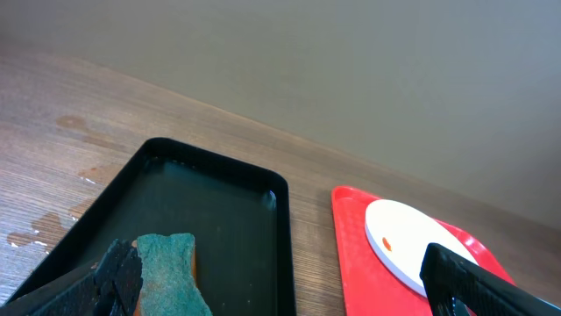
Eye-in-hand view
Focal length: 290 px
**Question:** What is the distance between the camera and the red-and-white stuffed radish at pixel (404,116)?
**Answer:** not visible

